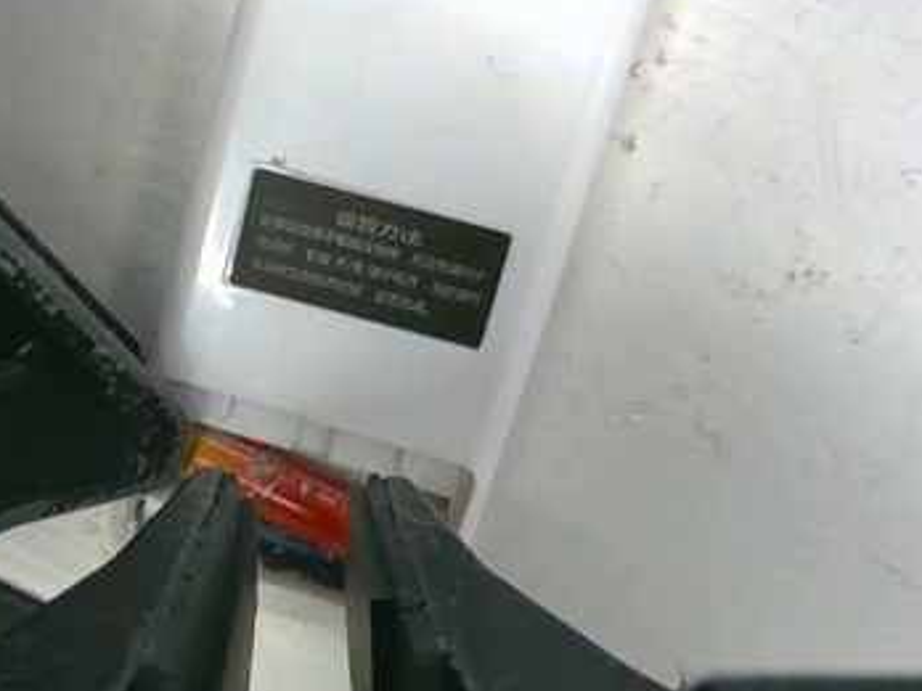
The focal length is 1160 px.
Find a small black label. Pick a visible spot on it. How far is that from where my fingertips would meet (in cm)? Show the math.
Where the fingertips would meet: pixel (296, 491), depth ≈ 14.9 cm
Small black label: pixel (364, 258), depth ≈ 16.1 cm
Forward = object depth − fingertip depth = 16.1 − 14.9 = 1.2 cm
Right of the fingertips ≈ 0.9 cm
Down from the fingertips ≈ -3.1 cm
Straight-line distance = √(forward² + right² + down²) = √(1.2² + 0.9² + (-3.1)²) = 3.4 cm
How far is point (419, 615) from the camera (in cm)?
9.6
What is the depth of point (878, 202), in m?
0.170
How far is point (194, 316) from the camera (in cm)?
16.6
